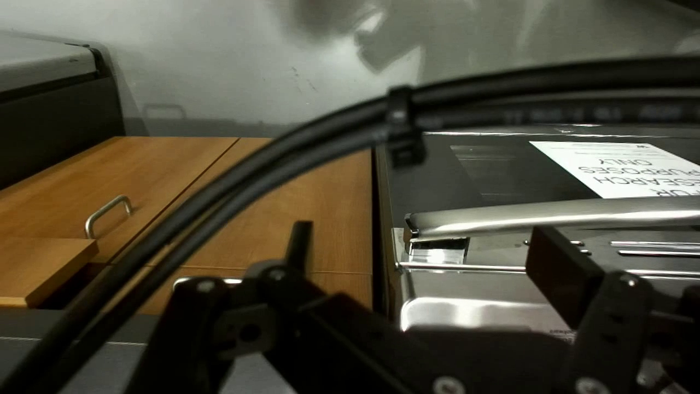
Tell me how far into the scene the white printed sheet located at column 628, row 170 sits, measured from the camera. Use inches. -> 22.8 inches
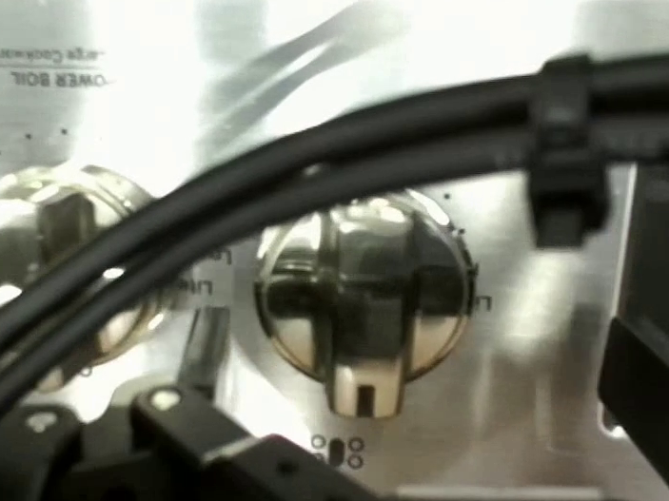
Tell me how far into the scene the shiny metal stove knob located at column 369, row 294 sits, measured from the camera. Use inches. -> 5.6 inches
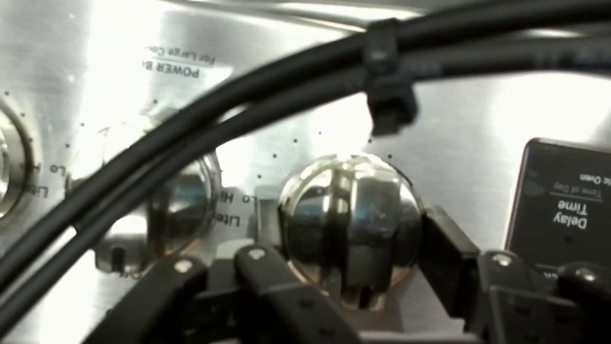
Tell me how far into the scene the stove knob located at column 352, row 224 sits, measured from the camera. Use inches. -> 5.7 inches
